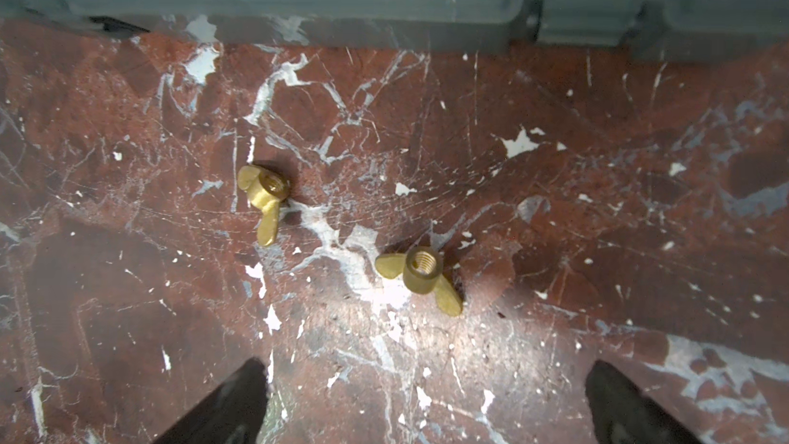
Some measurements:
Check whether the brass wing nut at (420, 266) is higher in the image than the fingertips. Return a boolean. true
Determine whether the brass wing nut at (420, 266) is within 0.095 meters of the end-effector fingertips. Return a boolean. true
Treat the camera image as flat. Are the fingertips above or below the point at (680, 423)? above
